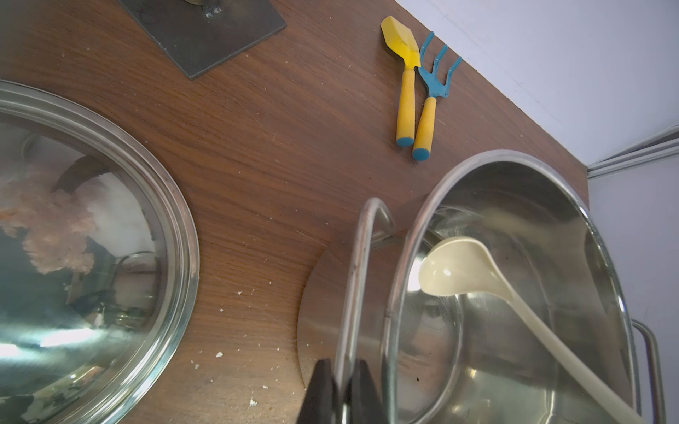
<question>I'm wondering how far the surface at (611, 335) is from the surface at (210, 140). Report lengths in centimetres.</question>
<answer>Going straight from the surface at (210, 140) to the surface at (611, 335) covers 40.9 centimetres.</answer>
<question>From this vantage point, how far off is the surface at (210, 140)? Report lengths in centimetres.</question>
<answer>The surface at (210, 140) is at a depth of 25.2 centimetres.</answer>
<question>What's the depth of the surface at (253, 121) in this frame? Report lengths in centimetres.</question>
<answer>The surface at (253, 121) is at a depth of 27.7 centimetres.</answer>
